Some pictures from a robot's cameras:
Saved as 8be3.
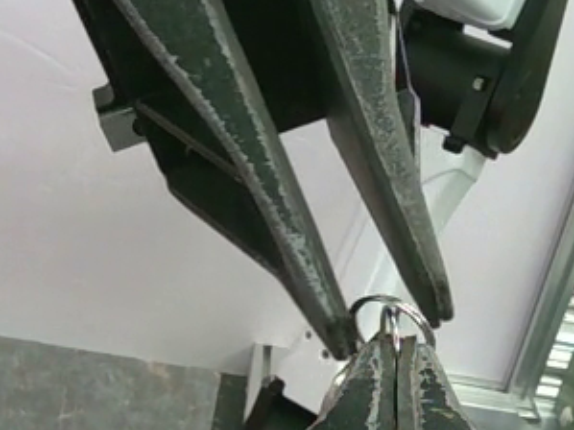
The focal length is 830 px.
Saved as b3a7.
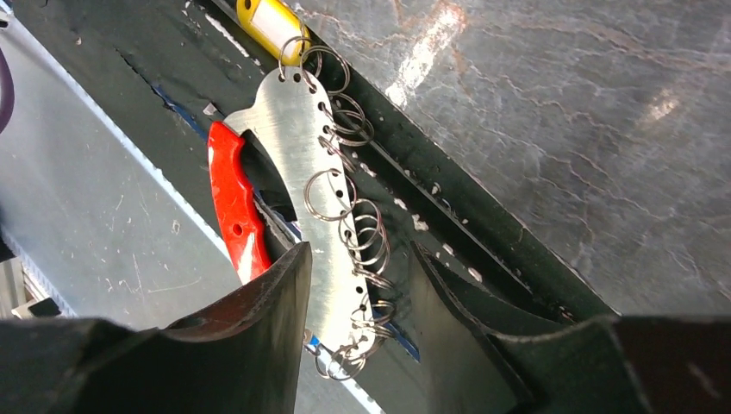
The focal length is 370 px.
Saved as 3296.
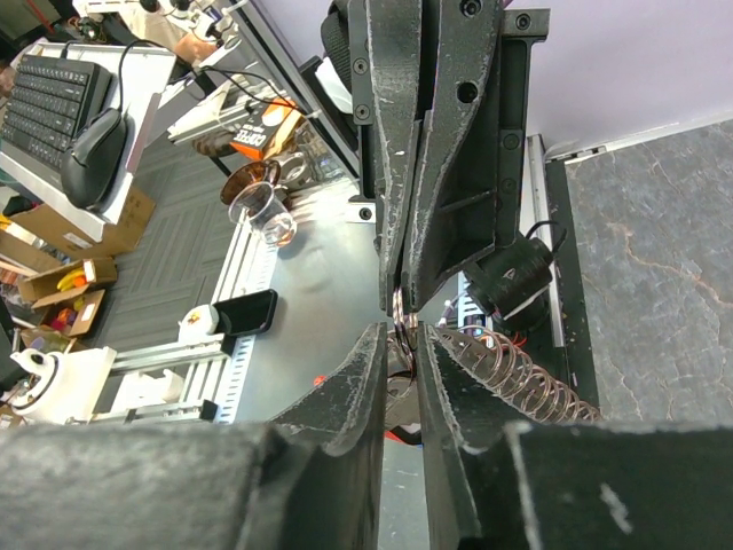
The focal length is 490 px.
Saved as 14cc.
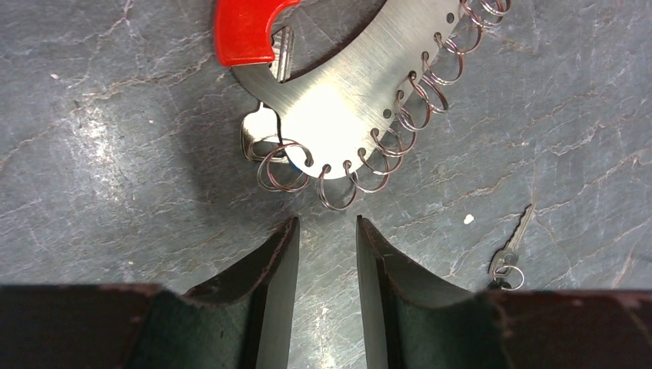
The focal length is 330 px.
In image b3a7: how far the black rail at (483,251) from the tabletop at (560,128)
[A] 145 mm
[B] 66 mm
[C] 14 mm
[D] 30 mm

B

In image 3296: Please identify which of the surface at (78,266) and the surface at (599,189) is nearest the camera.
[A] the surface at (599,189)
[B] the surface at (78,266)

A

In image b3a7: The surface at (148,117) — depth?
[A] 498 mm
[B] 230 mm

B

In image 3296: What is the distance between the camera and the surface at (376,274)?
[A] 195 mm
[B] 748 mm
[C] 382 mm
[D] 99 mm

B

